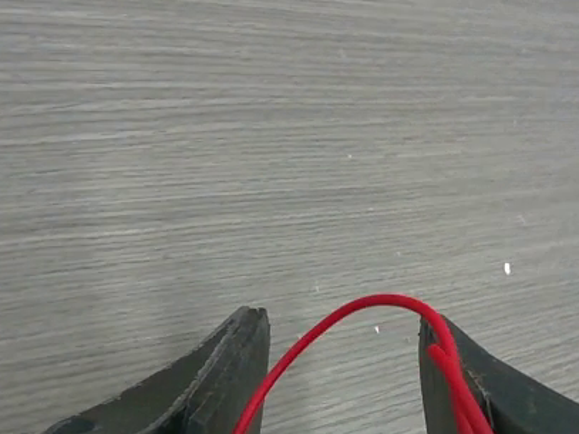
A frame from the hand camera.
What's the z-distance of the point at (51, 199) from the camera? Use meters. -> 0.206 meters.
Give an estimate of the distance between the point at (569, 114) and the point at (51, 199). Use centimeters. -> 27.2 centimeters.
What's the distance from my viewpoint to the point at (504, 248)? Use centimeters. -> 26.6 centimeters.
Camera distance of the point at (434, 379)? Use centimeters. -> 12.0 centimeters.
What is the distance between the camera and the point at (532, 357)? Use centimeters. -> 25.2 centimeters.
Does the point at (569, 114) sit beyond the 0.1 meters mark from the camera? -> Yes.
